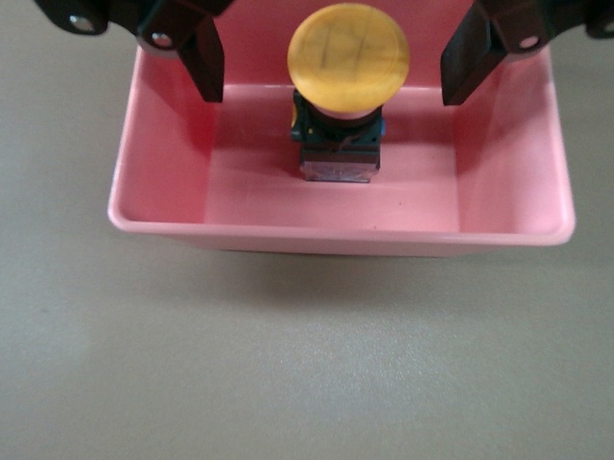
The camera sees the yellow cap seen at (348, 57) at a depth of 115 millimetres.
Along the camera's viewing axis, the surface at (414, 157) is 192 millimetres out.
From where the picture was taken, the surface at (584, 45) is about 204 millimetres away.
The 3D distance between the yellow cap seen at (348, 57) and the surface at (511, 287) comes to 133 millimetres.
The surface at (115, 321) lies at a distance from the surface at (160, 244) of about 43 millimetres.
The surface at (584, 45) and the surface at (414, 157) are 118 millimetres apart.
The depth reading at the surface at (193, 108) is 176 millimetres.
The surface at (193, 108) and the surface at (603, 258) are 210 millimetres apart.
